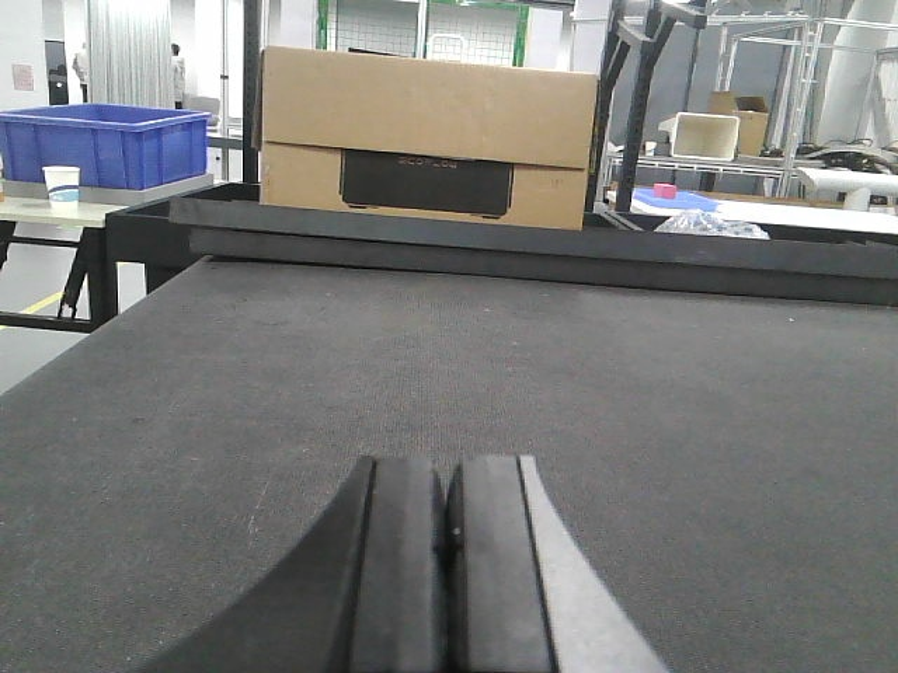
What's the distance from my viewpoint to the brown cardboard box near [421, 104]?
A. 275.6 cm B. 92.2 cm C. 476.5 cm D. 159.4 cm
B
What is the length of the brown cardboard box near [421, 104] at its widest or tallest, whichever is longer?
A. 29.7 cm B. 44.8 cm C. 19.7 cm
B
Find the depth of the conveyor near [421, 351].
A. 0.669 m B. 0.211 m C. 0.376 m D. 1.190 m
A
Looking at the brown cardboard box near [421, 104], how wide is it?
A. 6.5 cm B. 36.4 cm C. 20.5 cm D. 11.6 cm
C
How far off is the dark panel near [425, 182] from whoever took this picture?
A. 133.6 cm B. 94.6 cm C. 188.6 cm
B
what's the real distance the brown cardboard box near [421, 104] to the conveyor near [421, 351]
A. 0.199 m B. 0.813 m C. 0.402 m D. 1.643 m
C
